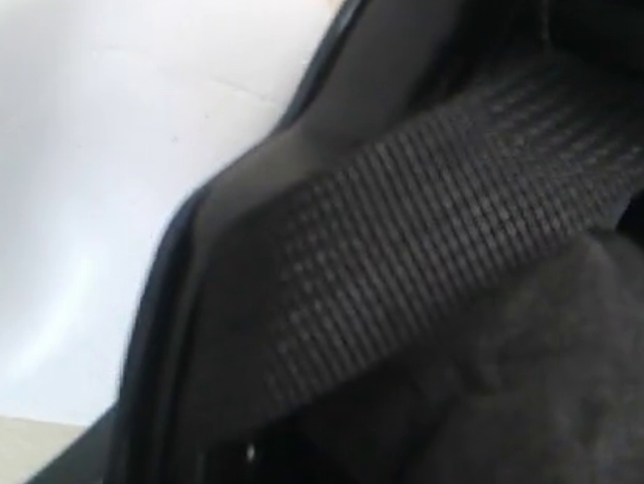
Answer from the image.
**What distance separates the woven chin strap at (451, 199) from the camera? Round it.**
It's 0.08 m away.

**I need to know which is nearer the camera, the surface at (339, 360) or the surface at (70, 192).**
Closer: the surface at (339, 360)

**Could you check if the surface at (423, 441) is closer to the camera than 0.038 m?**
nope

